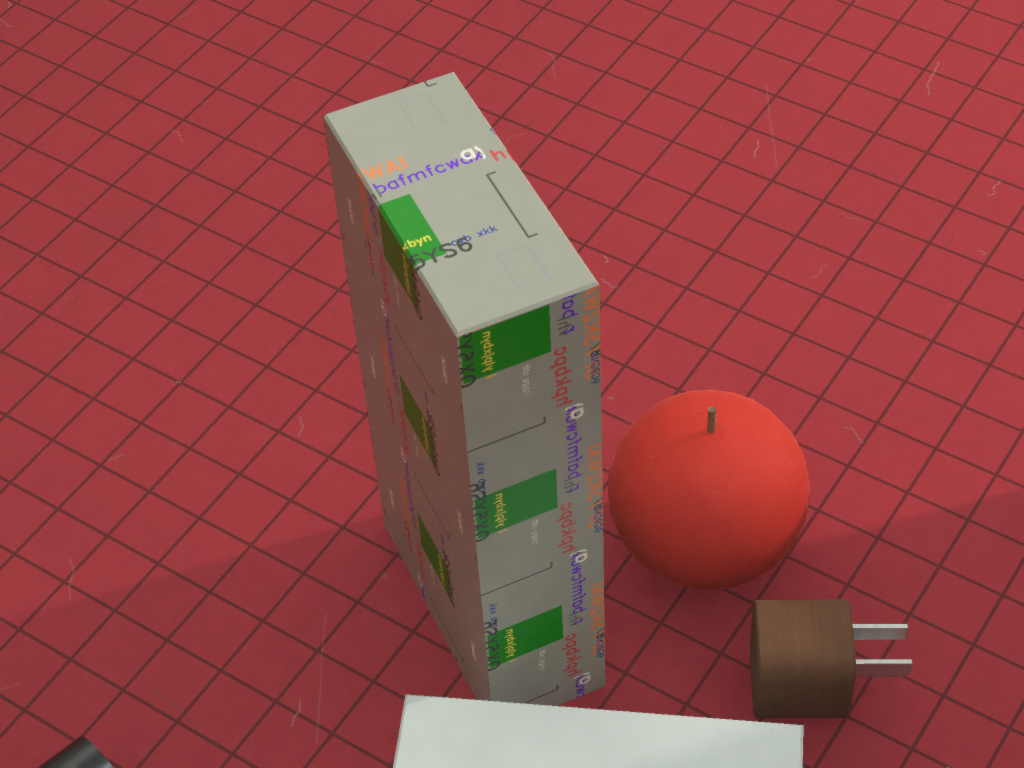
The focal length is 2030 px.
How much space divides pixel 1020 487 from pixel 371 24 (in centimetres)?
34.1

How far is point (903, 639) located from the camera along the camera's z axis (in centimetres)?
61.8

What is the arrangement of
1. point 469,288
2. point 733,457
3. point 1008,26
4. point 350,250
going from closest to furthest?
point 469,288 → point 350,250 → point 733,457 → point 1008,26

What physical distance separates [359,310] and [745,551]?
14.0 centimetres

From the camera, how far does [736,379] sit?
71.3 centimetres

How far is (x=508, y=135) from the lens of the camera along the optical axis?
80.1 centimetres

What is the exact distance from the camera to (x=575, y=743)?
58.3 centimetres

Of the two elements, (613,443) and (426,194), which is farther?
(613,443)

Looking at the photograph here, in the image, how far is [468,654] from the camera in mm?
617

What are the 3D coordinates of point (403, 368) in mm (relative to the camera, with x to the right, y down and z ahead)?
(-30, -4, 557)

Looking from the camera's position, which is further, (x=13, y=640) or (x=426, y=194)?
(x=13, y=640)

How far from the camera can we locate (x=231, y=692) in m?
0.637

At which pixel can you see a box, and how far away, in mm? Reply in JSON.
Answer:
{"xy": [477, 388], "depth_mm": 502}

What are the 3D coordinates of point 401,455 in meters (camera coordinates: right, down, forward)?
(-0.033, 0.021, 0.605)

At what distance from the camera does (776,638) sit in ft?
1.979

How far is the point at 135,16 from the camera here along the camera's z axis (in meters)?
0.859

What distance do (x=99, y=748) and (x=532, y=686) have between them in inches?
5.35

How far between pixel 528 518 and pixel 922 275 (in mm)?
252
